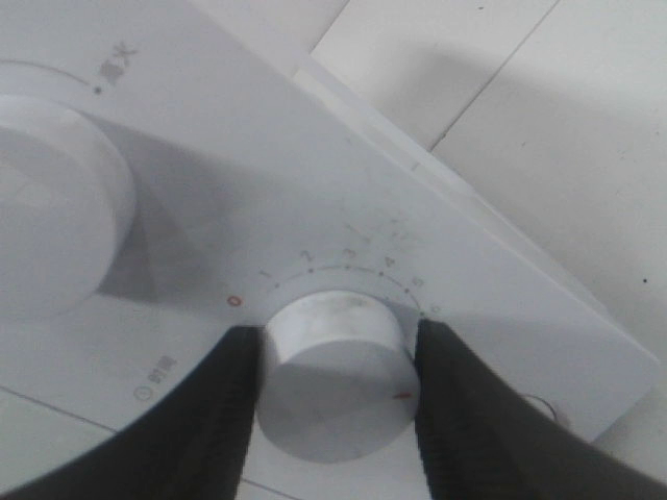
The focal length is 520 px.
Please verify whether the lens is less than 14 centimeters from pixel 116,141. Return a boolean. true
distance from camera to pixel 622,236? 22.0 centimeters
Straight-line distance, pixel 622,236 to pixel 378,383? 15.8 centimeters
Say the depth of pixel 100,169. 9.0 centimeters
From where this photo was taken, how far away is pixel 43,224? 8.9 centimeters
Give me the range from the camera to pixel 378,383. 11.1 centimeters
